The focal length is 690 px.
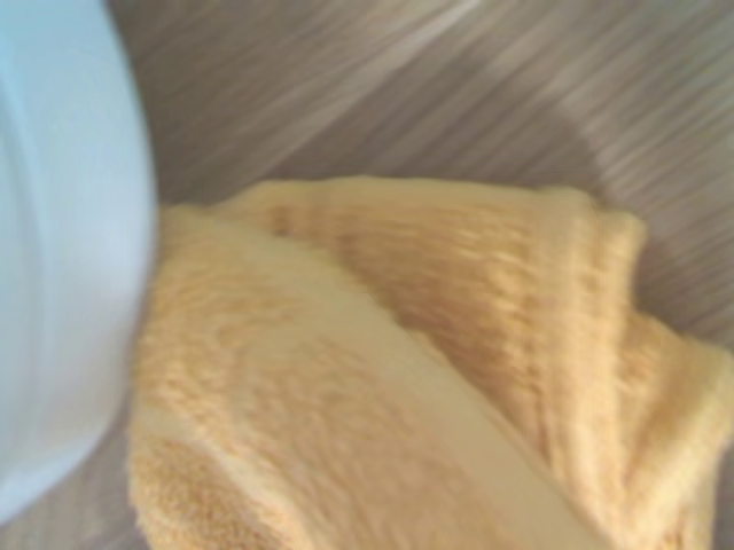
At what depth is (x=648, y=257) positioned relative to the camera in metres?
0.137

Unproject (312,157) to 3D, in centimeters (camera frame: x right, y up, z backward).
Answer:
(-1.4, 2.7, -15.1)

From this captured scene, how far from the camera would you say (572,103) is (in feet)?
0.439

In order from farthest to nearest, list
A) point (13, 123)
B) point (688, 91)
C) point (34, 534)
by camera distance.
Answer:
point (34, 534)
point (688, 91)
point (13, 123)

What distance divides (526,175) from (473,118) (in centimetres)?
1.6

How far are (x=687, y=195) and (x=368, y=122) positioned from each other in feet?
0.212

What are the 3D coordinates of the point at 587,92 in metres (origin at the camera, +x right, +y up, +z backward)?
(0.040, 0.036, -0.133)

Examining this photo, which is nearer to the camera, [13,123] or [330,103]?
[13,123]

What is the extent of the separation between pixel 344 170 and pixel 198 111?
0.118 ft

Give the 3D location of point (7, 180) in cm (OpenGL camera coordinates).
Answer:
(-4.7, 1.3, -8.8)

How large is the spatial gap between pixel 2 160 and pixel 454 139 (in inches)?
3.33

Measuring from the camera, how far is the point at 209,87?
0.153 metres

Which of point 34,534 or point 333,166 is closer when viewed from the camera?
point 333,166

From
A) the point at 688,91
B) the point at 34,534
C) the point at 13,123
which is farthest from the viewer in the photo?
the point at 34,534

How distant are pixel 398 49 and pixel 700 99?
0.058 meters

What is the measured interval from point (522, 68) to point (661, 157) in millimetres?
32

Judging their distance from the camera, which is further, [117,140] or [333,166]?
[333,166]

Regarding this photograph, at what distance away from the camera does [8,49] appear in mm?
89

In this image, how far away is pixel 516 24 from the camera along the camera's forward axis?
5.22 inches

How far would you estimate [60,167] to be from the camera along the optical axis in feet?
0.313

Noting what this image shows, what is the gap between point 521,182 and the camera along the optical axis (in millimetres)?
140

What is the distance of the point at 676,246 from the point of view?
0.136 meters

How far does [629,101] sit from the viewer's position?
0.131m
